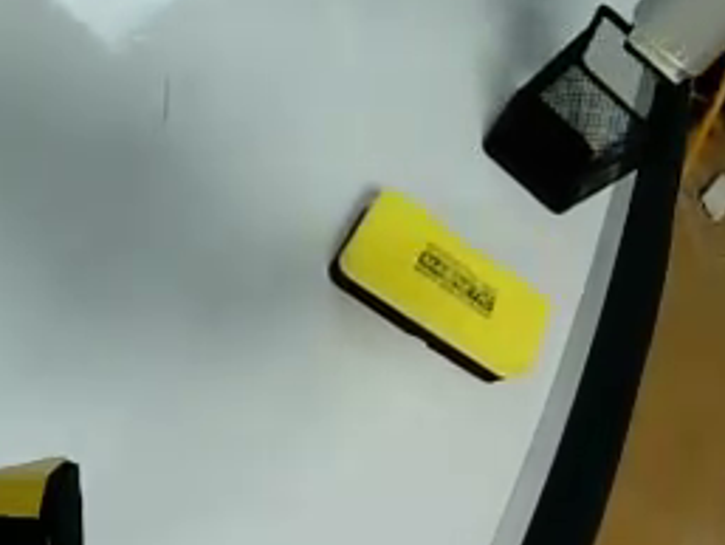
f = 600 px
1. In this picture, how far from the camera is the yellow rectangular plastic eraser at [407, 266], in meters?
0.282 m
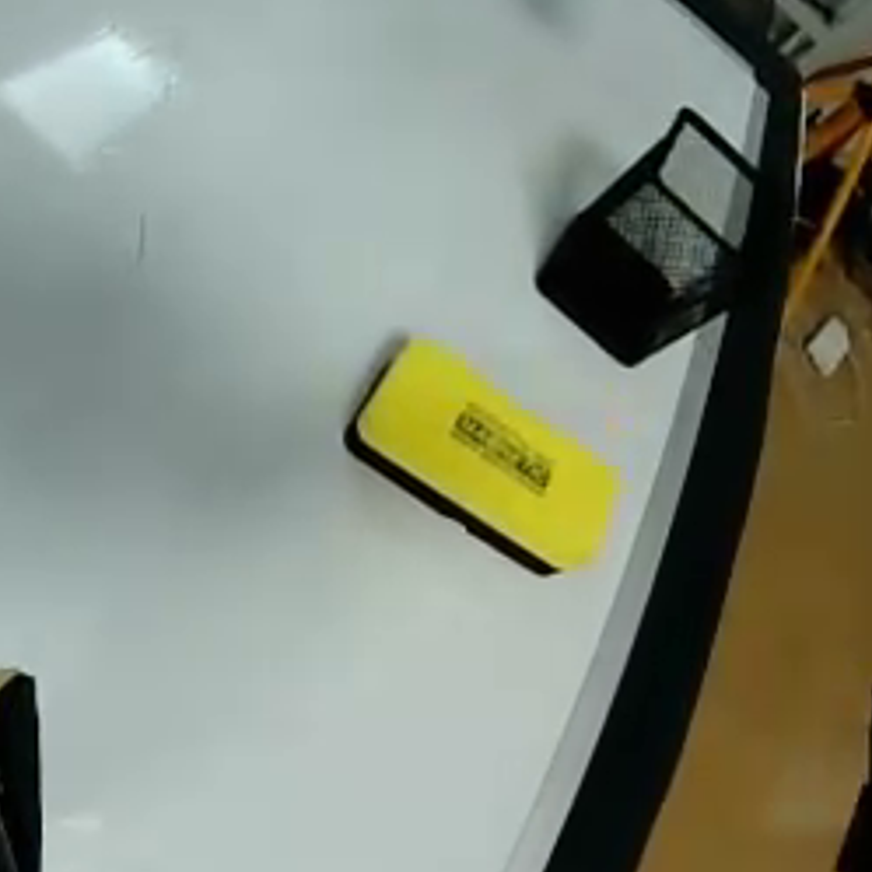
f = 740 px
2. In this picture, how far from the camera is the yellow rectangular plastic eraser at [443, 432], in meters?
0.282 m
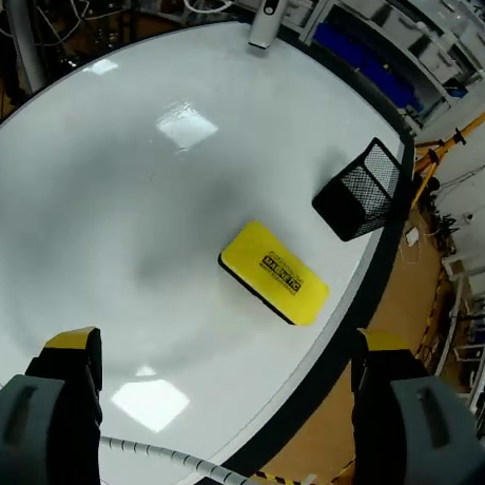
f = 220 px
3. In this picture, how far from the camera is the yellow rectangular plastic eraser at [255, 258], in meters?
0.197 m
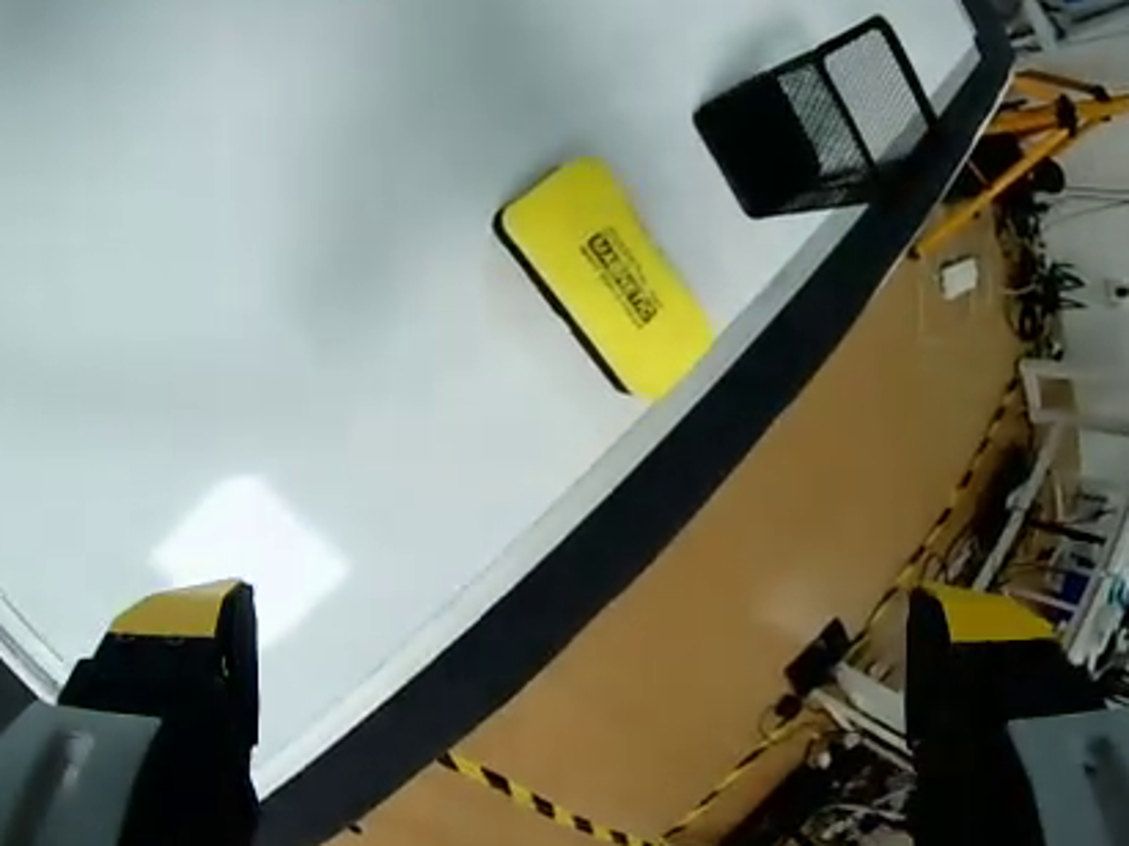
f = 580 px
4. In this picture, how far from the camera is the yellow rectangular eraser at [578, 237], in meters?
0.240 m
